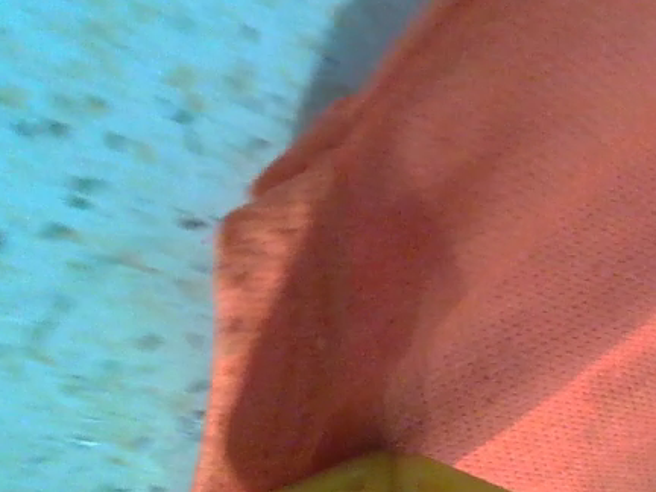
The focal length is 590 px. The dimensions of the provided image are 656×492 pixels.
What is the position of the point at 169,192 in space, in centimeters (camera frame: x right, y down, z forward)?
(-1.8, -0.6, 7.1)

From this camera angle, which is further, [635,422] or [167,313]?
[635,422]

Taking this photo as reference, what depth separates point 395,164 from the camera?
7.7cm

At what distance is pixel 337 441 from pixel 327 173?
3.8 centimetres

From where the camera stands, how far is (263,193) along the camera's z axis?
0.074 meters

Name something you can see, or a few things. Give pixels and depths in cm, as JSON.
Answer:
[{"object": "t-shirt", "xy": [627, 211], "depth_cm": 8.9}]

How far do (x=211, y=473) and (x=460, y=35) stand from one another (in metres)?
0.067

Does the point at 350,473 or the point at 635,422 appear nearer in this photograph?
the point at 350,473

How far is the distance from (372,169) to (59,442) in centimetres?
5.2

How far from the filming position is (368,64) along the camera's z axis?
0.074 m

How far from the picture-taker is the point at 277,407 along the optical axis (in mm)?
80

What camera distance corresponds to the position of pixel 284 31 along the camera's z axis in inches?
2.76

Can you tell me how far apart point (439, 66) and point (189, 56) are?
31 millimetres

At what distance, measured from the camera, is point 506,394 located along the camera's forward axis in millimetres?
90

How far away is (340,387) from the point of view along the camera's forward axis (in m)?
0.082

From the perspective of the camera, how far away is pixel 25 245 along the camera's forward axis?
2.67 inches

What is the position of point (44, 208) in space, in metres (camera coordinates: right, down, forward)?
(-0.031, -0.004, 0.067)
